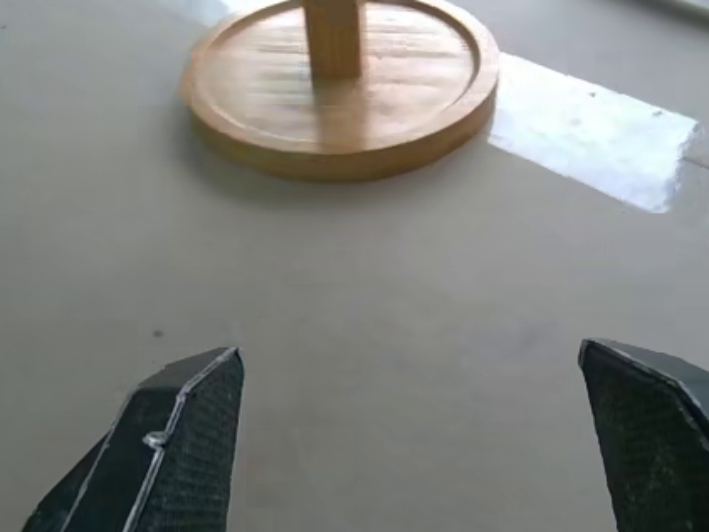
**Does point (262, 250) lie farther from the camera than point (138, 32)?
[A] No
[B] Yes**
[A] No

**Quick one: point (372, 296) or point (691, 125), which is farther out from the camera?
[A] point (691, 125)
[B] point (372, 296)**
[A] point (691, 125)

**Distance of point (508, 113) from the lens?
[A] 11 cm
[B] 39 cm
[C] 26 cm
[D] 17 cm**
[C] 26 cm

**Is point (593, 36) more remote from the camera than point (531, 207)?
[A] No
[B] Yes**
[B] Yes

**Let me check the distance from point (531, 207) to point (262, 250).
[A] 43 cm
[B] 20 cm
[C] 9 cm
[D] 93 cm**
[C] 9 cm

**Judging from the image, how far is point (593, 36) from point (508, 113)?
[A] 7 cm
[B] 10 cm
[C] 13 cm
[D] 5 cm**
[A] 7 cm

